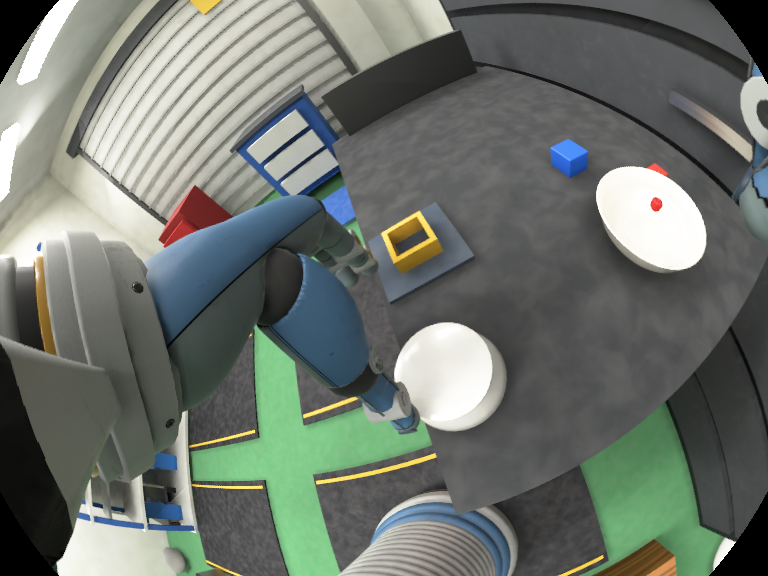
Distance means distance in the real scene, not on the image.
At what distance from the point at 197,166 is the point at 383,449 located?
3666 mm

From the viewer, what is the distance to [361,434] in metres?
1.176

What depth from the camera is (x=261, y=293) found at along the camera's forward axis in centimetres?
9.8

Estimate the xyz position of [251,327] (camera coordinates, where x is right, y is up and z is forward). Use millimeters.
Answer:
(-52, -16, 94)

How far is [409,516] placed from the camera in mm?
668

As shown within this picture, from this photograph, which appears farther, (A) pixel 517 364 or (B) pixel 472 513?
(B) pixel 472 513

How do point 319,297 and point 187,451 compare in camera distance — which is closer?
point 319,297

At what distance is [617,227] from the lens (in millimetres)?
253

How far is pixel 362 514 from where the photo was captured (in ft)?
3.052

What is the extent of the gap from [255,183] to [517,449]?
376.8cm

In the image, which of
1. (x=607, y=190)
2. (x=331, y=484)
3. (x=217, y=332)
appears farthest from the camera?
(x=331, y=484)

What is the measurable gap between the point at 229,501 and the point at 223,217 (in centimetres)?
316.9

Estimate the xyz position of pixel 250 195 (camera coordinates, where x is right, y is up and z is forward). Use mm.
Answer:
(-1862, 1290, 3172)

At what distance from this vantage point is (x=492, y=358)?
0.810ft

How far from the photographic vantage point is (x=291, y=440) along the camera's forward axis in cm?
133.2

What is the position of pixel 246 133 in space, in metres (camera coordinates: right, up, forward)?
(-1.207, 1.356, 1.800)

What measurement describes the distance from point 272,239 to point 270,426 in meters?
1.776

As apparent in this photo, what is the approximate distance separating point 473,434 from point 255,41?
350.7cm

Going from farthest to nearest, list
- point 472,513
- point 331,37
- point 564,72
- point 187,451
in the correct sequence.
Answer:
point 331,37, point 187,451, point 472,513, point 564,72

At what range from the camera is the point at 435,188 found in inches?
18.40

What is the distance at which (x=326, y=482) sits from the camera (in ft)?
3.559

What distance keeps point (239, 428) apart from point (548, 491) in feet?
6.385

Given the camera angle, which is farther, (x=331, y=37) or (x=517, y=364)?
(x=331, y=37)
